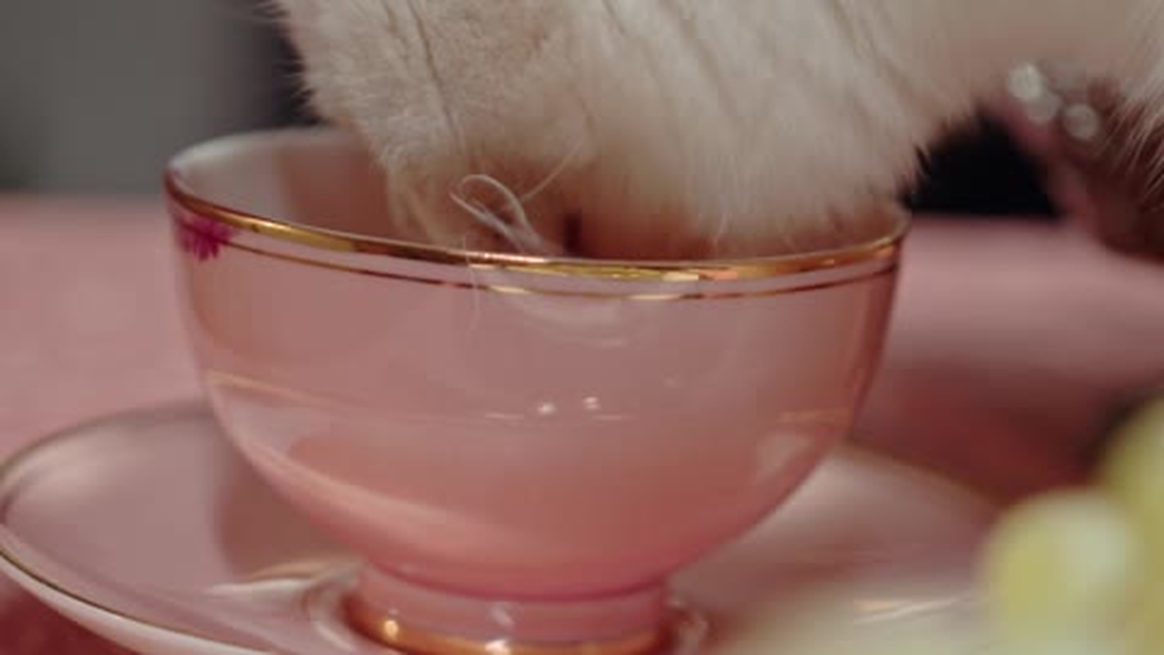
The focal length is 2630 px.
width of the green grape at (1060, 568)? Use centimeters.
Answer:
1.7
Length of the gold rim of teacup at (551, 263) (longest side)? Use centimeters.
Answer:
11.5
